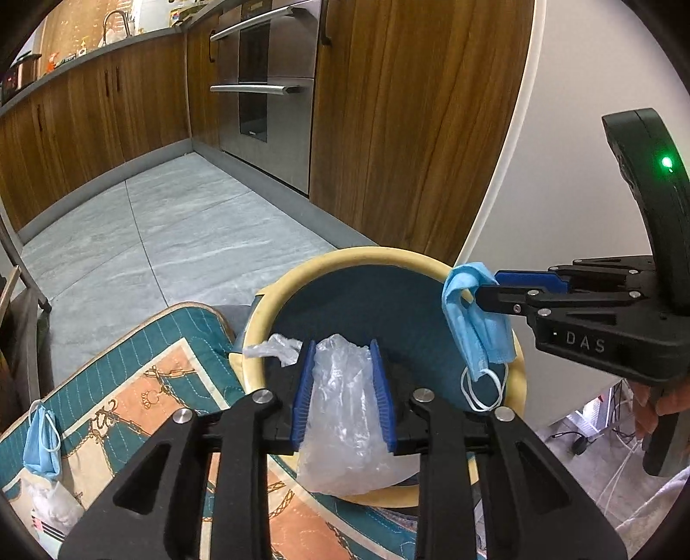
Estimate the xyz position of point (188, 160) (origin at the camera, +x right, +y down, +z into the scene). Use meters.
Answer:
(-0.821, -0.657, 1.138)

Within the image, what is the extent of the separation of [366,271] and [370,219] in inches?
11.19

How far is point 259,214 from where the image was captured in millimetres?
800

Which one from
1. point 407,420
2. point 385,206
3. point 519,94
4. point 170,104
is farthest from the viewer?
point 170,104

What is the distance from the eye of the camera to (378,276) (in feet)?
1.011

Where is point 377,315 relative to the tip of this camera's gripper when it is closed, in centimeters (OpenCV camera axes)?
(4.4, 0.6, 19.6)

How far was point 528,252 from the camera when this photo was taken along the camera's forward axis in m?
0.242

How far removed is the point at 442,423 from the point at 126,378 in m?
0.270

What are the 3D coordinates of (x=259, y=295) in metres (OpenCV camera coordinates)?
(-0.079, 0.012, 0.246)

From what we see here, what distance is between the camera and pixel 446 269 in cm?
28.7

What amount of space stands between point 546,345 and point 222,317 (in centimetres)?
30.9

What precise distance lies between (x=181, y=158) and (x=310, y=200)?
3.485 feet

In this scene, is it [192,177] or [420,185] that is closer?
[420,185]

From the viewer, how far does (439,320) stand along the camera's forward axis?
1.016 ft

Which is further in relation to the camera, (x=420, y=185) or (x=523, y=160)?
(x=420, y=185)

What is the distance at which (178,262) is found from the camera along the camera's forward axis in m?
0.620

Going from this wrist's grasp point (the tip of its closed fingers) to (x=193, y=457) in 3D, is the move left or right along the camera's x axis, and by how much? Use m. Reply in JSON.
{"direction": "left", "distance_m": 0.040}

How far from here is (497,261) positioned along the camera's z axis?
0.279 meters

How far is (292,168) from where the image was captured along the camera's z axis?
662 millimetres

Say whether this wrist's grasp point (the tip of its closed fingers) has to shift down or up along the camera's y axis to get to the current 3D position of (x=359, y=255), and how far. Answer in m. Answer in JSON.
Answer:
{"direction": "up", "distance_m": 0.065}

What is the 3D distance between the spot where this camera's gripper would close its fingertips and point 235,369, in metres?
0.107

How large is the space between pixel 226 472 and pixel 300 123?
66.5 centimetres

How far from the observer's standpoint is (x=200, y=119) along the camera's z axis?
96.8 centimetres

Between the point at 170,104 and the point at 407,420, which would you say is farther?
the point at 170,104

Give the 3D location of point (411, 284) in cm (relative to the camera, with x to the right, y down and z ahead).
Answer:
(8.2, 0.2, 31.0)

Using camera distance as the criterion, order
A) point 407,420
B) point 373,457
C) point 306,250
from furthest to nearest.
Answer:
point 306,250 → point 373,457 → point 407,420

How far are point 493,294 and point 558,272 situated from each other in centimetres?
5.1
